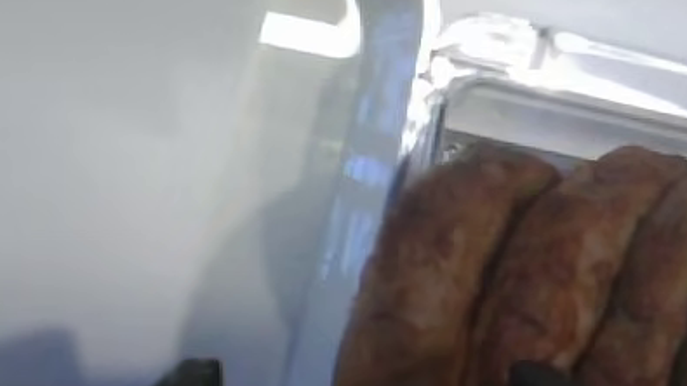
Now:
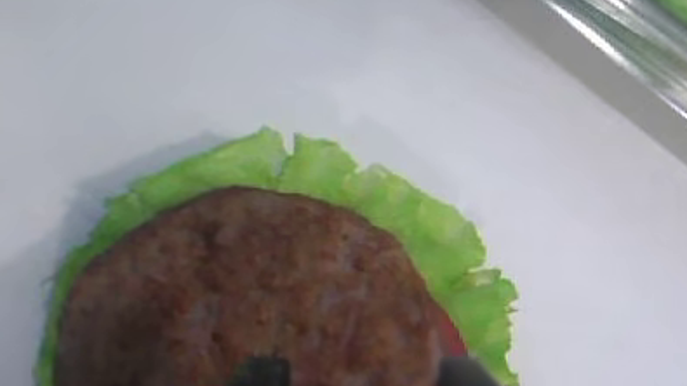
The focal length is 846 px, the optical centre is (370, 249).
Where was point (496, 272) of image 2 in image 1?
out of view
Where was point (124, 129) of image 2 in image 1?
out of view
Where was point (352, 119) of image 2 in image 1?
out of view
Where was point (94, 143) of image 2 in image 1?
out of view
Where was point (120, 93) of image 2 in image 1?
out of view
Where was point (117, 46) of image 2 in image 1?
out of view
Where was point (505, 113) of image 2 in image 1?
out of view
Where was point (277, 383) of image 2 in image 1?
on the gripper
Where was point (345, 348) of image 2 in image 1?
out of view
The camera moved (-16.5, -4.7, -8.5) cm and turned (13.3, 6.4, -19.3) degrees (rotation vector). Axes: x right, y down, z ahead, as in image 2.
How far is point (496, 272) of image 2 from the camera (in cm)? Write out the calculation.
In image 1: out of view, so can't triangulate
Estimated depth ≈ 22.7 cm
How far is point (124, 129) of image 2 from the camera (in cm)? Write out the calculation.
In image 1: out of view, so can't triangulate
Estimated depth ≈ 21.6 cm
